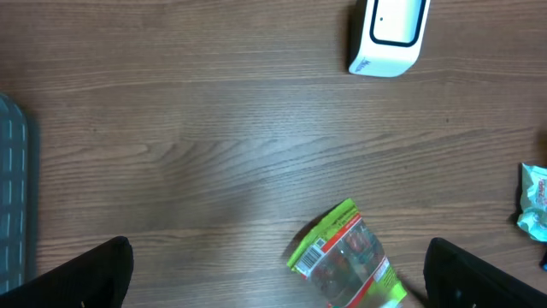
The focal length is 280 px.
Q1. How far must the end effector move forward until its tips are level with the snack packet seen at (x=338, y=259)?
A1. Estimated 19.6 centimetres.

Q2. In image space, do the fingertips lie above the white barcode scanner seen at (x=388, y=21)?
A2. No.

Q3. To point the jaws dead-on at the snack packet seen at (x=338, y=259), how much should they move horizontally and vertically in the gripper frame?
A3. Shift 8.4 centimetres right and 21.1 centimetres down.

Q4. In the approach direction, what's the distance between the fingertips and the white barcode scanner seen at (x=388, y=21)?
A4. Approximately 34.7 centimetres.

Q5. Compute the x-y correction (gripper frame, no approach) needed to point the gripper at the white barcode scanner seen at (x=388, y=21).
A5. Shift 15.4 centimetres right and 7.0 centimetres up.

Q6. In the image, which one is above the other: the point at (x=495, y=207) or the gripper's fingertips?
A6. In the image, the point at (x=495, y=207) is above the gripper's fingertips.

